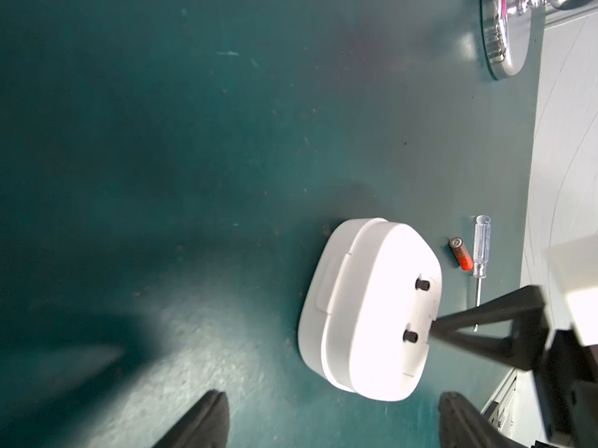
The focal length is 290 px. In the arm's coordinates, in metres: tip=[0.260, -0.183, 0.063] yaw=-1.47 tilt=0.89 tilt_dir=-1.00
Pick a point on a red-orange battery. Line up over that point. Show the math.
Red-orange battery: at (458, 248)
Where the gripper would land: (248, 356)
Error right in the image ≈ 0.239 m
Error up in the image ≈ 0.027 m
Image right, in the arm's axes = (cos(yaw), sin(yaw)) = (cos(-1.47), sin(-1.47)) = (0.101, -0.995)
Image up, in the arm's axes = (-sin(yaw), cos(yaw)) = (0.995, 0.101)
Move = error right × image right + error up × image up = 0.239 × (0.101, -0.995) + 0.027 × (0.995, 0.101) = (0.051, -0.235) m
Goal = tip + move = (0.260, -0.183) + (0.051, -0.235) = (0.311, -0.418) m
Distance to move = √(0.051² + (-0.235)²) = 0.240 m
Lined up already (within 0.02 m)? 0.240 ≥ 0.02, so no
